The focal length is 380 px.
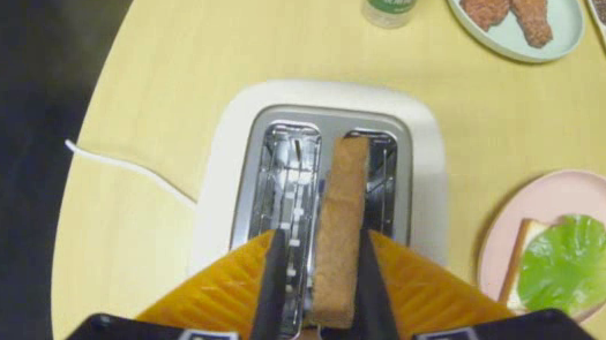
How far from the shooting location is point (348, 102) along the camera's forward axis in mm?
201

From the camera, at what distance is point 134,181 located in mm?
371

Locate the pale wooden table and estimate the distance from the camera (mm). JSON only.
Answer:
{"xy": [184, 37], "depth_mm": 412}

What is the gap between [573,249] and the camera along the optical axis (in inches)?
12.24

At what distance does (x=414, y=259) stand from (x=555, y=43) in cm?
44.1

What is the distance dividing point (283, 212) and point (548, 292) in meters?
0.297

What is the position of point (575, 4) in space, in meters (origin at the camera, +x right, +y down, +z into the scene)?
(0.384, -0.242, 0.378)

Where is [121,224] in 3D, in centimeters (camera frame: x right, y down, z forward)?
(-18.6, 7.4, 36.2)

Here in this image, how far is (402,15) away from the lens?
1.244ft

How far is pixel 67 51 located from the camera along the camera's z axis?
0.530 m

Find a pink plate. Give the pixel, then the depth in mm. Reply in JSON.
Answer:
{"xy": [565, 199], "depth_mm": 340}

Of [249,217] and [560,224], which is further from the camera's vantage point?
[560,224]

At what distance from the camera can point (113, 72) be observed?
40.2cm

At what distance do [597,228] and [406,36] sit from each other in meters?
0.341

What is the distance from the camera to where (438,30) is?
0.409 m

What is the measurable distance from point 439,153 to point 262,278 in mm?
125

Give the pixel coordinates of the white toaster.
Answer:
[322,164]

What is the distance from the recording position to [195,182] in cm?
37.0

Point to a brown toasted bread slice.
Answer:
[339, 228]

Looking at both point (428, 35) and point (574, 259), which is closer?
point (574, 259)

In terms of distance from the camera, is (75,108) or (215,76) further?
(75,108)
